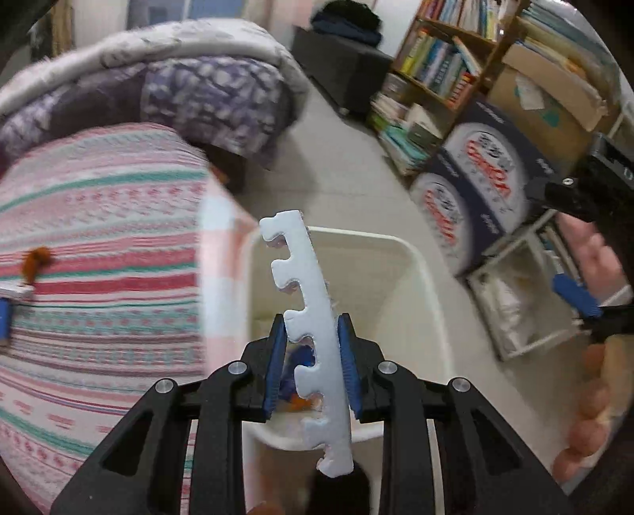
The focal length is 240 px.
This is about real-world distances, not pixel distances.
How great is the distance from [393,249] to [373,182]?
1.946ft

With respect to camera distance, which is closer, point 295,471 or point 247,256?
point 247,256

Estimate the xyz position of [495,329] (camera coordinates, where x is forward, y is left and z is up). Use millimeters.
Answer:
(573, -560, -205)

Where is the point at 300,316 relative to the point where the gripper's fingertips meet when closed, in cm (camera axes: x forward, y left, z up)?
(-1.6, 0.5, 0.9)

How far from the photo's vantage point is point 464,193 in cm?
61.0

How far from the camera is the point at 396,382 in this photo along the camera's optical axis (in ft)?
0.227

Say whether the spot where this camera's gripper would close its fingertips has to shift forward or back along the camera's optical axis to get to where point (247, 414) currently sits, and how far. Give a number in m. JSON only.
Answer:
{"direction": "back", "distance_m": 0.066}

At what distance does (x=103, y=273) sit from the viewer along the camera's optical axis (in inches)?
6.96

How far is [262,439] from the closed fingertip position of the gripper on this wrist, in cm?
11.2

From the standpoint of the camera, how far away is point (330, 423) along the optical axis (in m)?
0.097

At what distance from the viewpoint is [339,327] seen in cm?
11.4

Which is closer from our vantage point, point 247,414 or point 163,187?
point 247,414

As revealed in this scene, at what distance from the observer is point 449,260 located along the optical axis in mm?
697

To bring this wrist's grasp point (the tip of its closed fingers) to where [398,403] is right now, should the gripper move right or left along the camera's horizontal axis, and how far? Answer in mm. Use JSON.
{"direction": "right", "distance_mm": 25}

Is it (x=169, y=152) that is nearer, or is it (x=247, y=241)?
(x=247, y=241)

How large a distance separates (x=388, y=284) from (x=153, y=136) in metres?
0.448

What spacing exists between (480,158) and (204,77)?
72.2cm

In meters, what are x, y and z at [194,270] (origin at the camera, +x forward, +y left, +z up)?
(0.210, 0.110, -0.007)

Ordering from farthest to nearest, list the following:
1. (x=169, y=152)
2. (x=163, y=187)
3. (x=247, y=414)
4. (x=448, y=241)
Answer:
(x=448, y=241), (x=169, y=152), (x=163, y=187), (x=247, y=414)

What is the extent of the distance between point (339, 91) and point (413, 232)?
82.4 cm

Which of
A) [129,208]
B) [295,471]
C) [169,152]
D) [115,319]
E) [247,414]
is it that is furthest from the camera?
[295,471]

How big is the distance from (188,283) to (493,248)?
0.727 metres

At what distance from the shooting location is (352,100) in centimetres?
97.7

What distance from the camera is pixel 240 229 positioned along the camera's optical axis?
0.838ft

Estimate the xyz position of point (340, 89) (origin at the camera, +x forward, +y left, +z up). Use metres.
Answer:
(0.979, -0.140, 0.853)

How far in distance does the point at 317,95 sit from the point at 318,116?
338 millimetres

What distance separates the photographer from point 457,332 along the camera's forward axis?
1.922ft
